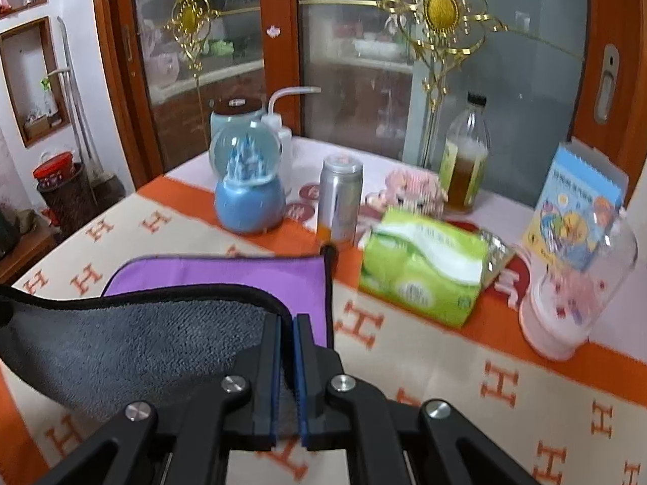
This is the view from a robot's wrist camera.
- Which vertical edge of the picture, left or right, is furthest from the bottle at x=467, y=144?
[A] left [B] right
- [A]
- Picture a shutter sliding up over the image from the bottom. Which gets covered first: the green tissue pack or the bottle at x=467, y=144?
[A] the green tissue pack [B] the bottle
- [A]
